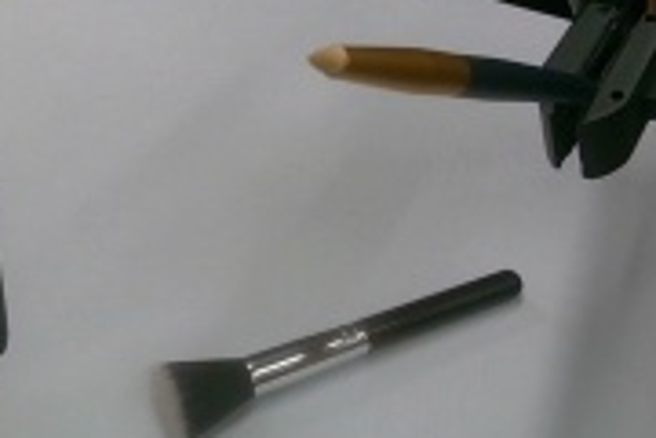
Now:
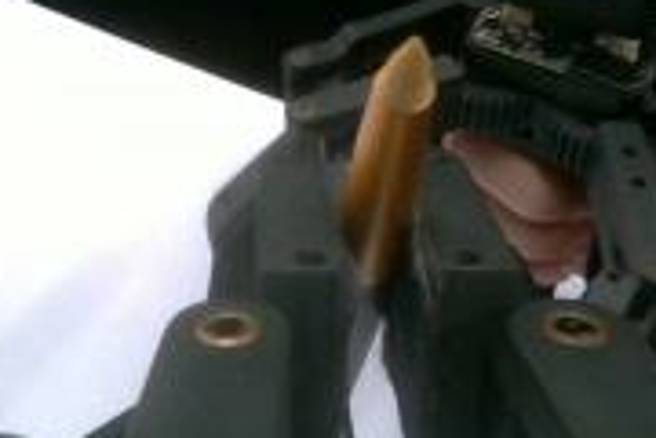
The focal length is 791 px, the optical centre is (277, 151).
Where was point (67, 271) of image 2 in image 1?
[255, 128]
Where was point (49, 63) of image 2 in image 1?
out of view
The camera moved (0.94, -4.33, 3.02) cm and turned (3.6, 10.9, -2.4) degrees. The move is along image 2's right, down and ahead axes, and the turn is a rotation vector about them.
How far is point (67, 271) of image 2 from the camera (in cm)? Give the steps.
Match in image 1: (255, 128)
Lens distortion: small
With the camera's turn undone = (255, 128) rotated by (-3.6, -10.9, 2.4) degrees = (102, 174)
Shift in y = 174 − 271 = -97 px
Pixels from centre = 174 − 151 = 23 px
Depth = (focal length × move down − pixels from centre × move ahead) / shift = (791 × (-4.33) − 23 × 3.02) / (-97) = (-3425.03 − 69.46) / (-97) = -3494.49 / (-97) = 36.0 cm
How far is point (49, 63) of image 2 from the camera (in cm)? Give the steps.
Match in image 1: out of view, so can't triangulate
Depth ≈ 52.7 cm
